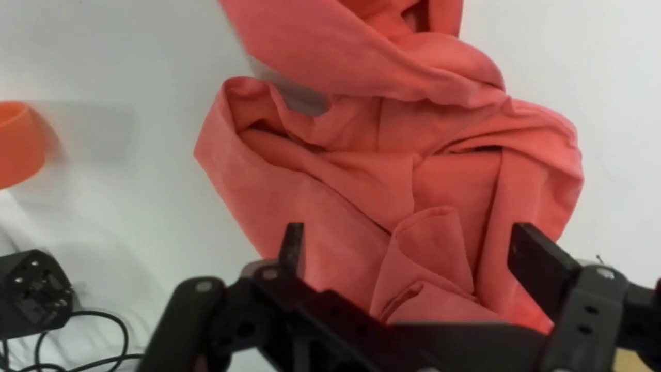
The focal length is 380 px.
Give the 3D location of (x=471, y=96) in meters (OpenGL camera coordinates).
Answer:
(0.068, 0.044, -0.184)

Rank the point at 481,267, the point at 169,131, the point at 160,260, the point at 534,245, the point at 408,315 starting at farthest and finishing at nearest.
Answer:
the point at 160,260, the point at 169,131, the point at 481,267, the point at 408,315, the point at 534,245

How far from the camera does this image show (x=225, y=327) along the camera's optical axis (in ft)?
0.362

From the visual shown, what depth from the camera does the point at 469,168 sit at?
8.33 inches

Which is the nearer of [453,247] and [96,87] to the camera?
[453,247]

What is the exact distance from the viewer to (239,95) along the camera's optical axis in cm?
21.8

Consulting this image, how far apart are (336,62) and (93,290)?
284 millimetres

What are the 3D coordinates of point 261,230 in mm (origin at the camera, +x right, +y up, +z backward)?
(-43, -26, -229)

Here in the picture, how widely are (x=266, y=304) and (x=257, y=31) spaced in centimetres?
13.4

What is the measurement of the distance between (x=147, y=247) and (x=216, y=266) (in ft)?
0.179

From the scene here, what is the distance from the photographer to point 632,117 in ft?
0.713

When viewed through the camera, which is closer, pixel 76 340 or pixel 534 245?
pixel 534 245

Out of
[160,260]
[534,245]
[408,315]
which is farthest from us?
[160,260]

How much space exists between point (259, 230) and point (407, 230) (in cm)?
8.8

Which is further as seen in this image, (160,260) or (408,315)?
(160,260)

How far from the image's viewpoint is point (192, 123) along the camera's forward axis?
0.247 m

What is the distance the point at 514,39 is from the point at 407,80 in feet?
0.275

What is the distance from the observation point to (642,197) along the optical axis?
236 mm

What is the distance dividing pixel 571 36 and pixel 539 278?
0.144 meters

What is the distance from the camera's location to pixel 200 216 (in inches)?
10.86

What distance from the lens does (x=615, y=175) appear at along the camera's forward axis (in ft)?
0.764

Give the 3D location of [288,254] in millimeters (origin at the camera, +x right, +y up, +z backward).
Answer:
(-15, -23, -129)

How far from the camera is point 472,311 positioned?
0.710 ft
